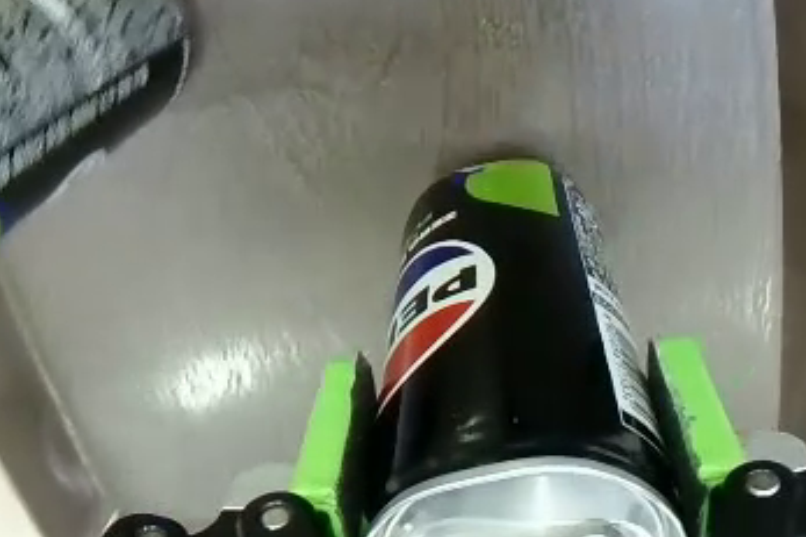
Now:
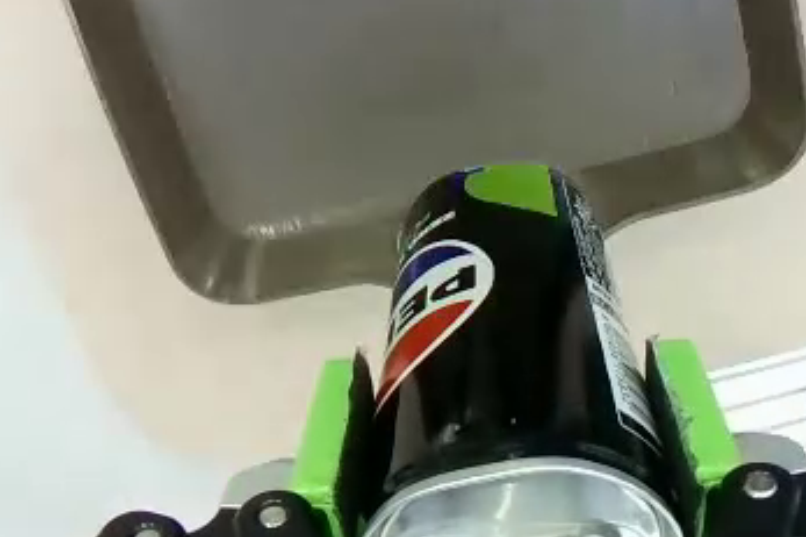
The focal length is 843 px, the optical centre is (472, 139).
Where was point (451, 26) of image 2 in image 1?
hidden
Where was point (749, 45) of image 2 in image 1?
[784, 419]
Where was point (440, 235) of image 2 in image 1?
on the gripper
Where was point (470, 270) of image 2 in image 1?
moved
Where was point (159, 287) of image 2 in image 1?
out of view
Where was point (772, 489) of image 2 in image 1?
on the gripper
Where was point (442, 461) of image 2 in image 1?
on the gripper
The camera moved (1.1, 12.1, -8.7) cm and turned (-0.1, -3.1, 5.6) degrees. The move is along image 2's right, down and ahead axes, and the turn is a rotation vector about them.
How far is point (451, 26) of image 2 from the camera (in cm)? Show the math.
Match in image 1: hidden, so can't triangulate
Depth ~ 34.2 cm
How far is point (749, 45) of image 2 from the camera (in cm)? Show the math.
Match in image 1: (784, 419)
Lens distortion: too large to triangulate
Depth ~ 33.9 cm
